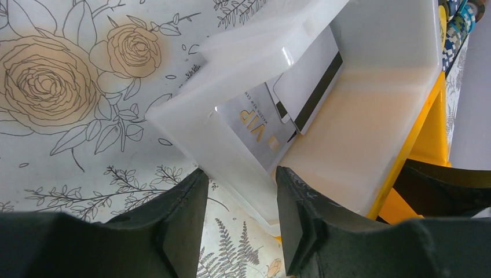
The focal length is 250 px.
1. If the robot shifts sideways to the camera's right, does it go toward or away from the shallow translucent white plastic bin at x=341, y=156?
toward
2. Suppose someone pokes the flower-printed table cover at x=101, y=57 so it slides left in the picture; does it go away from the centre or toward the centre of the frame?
away from the centre
